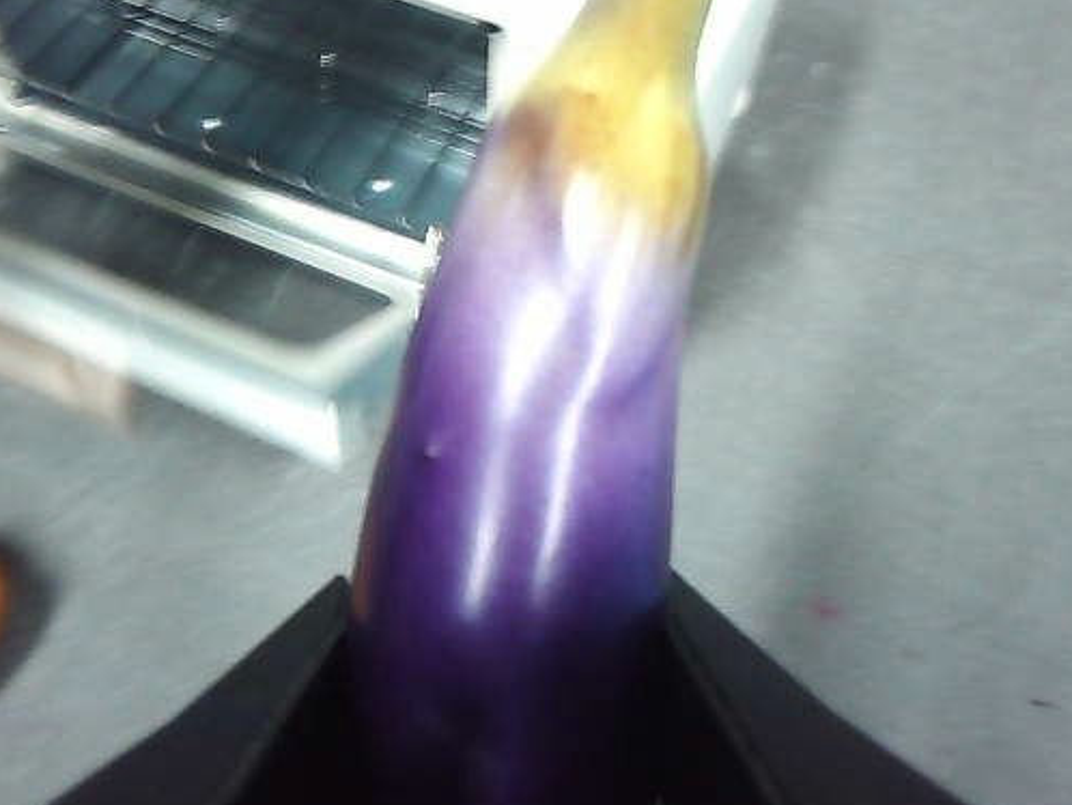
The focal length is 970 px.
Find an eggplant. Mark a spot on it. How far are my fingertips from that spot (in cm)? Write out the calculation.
Where the fingertips would meet: at (500, 602), depth ~ 12.3 cm
Eggplant: at (515, 534), depth ~ 8.7 cm
Ahead = object depth - fingertip depth = 8.7 - 12.3 = -3.6 cm
Right of the fingertips ~ 0.1 cm
Down from the fingertips ~ -1.5 cm
Straight-line distance = sqrt(ahead**2 + right**2 + down**2) = sqrt((-3.6)**2 + 0.1**2 + (-1.5)**2) = 3.9 cm
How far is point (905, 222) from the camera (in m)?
0.532
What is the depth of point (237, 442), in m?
0.446
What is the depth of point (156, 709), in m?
0.384
